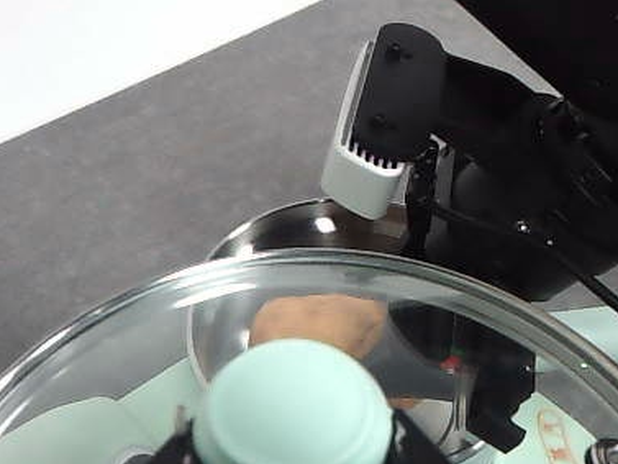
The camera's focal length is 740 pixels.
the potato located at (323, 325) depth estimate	7.7 inches
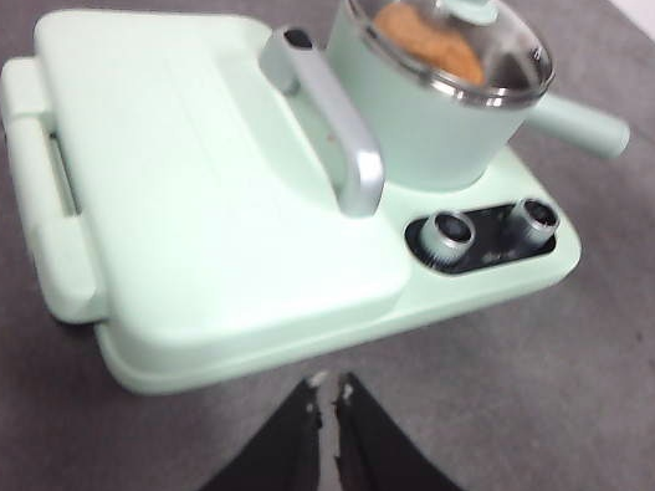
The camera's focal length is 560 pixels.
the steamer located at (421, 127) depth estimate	14.5 inches
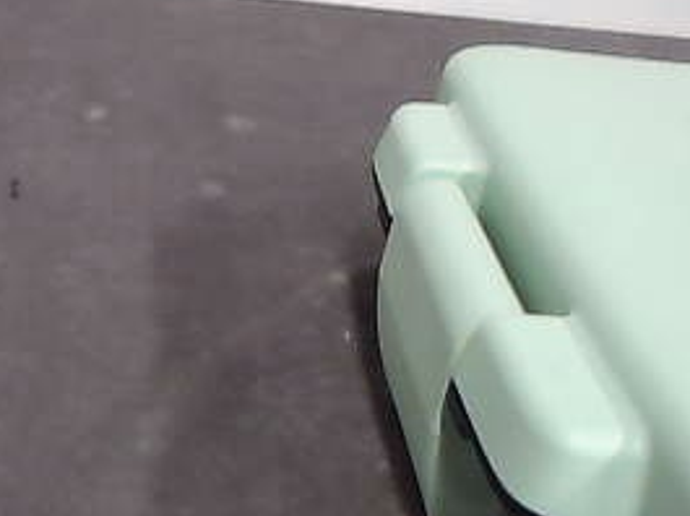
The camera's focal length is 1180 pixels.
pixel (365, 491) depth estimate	13.0 inches
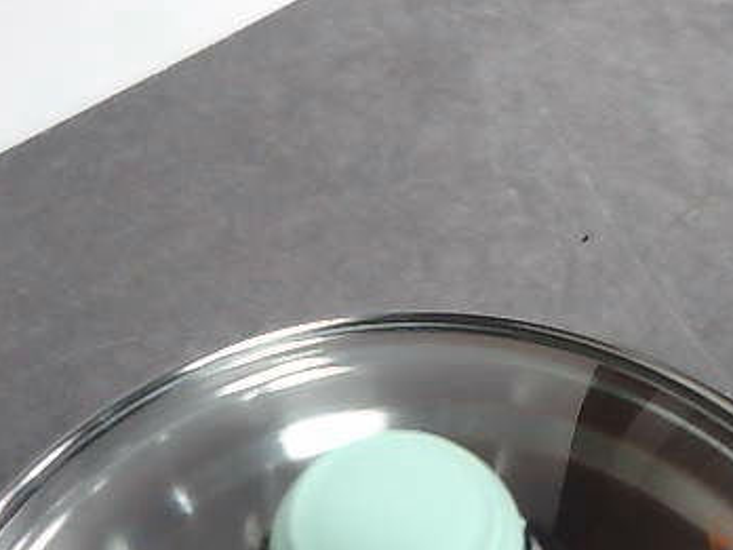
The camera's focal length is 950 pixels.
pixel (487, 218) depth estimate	18.6 inches
